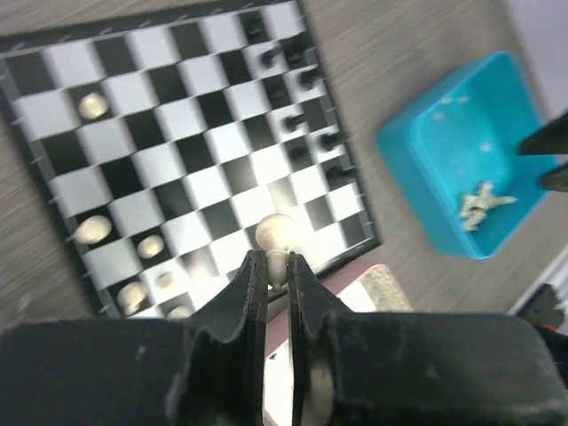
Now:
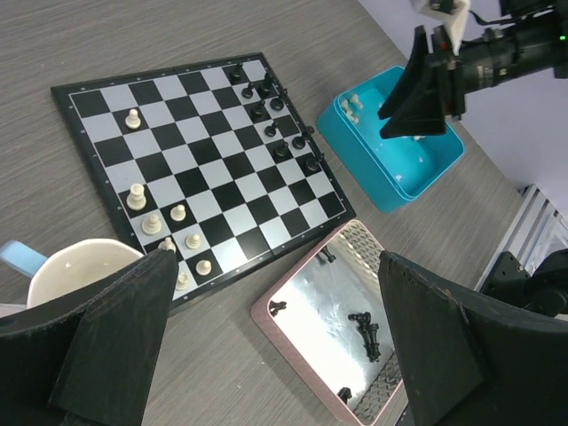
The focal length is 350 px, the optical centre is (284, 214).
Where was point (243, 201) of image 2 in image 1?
[239, 227]
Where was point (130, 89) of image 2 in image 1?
[95, 48]
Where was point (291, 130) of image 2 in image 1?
[321, 122]
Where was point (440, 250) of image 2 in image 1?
[474, 284]
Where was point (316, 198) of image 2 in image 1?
[337, 221]
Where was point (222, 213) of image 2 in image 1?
[208, 244]
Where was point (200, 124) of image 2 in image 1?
[193, 111]
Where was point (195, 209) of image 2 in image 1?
[173, 239]
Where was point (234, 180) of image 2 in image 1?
[231, 197]
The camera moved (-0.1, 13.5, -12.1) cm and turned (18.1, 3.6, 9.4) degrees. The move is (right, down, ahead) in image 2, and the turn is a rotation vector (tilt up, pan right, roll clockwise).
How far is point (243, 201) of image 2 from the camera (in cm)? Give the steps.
Same point in image 1: (239, 227)
Lens distortion: small
Corrected for the turn = (239, 227) rotated by (-18.1, -3.6, -9.4) degrees = (225, 353)
Shift in y = 353 − 201 = 152 px
Pixels from centre = 353 − 214 = 139 px
Depth = (focal length × move down − pixels from centre × move ahead) ÷ shift = (350 × 13.5 − 139 × (-12.1)) ÷ 152 = (4725 − (-1681.9)) ÷ 152 = 6406.9 ÷ 152 = 42.2 cm
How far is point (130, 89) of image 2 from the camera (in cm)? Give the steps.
Same point in image 1: (95, 48)
Lens distortion: small
Corrected for the turn = (95, 48) rotated by (-18.1, -3.6, -9.4) degrees = (67, 198)
Shift in y = 198 − 89 = 109 px
Pixels from centre = 198 − 214 = -16 px
Depth = (focal length × move down − pixels from centre × move ahead) ÷ shift = (350 × 13.5 − (-16) × (-12.1)) ÷ 109 = (4725 − 193.6) ÷ 109 = 4531.4 ÷ 109 = 41.6 cm
